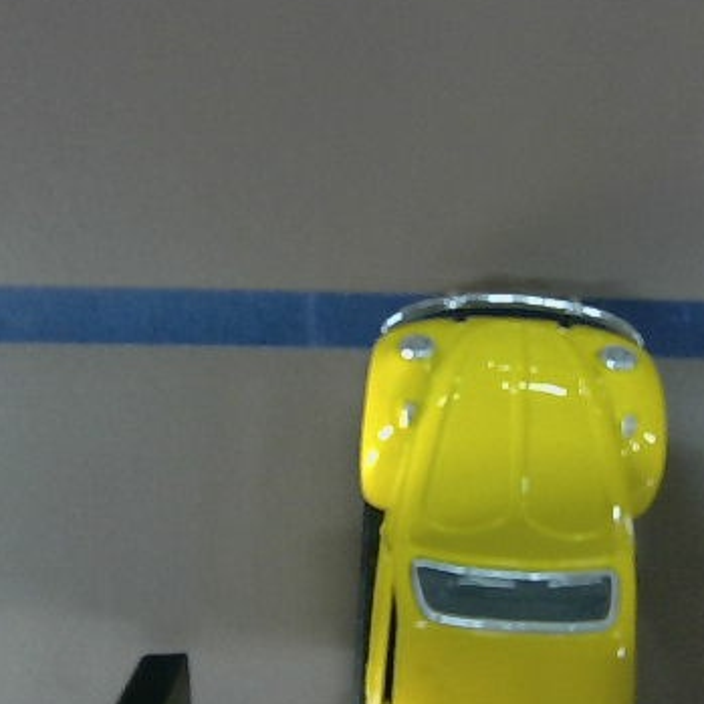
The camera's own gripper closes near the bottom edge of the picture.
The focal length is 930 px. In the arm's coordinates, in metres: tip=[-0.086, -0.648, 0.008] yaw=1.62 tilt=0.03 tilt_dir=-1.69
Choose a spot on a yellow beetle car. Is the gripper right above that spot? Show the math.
Yellow beetle car: pixel (515, 410)
Going straight down, the gripper lands at: (457, 678)
Gap right in the image ≈ 0.008 m
Gap up in the image ≈ 0.050 m
Image right, in the arm's axes = (cos(yaw), sin(yaw)) = (cos(1.62), sin(1.62)) = (-0.049, 0.999)
Image up, in the arm's axes = (-sin(yaw), cos(yaw)) = (-0.999, -0.049)
Move = gap right · image right + gap up · image up = 0.008 · (-0.049, 0.999) + 0.050 · (-0.999, -0.049) = (-0.050, 0.006) m
New position = tip + move = (-0.086, -0.648) + (-0.050, 0.006) = (-0.136, -0.642) m
Length of the move = √((-0.050)² + 0.006²) = 0.050 m
Lined up (within 0.02 m)? 0.050 ≥ 0.02, so no
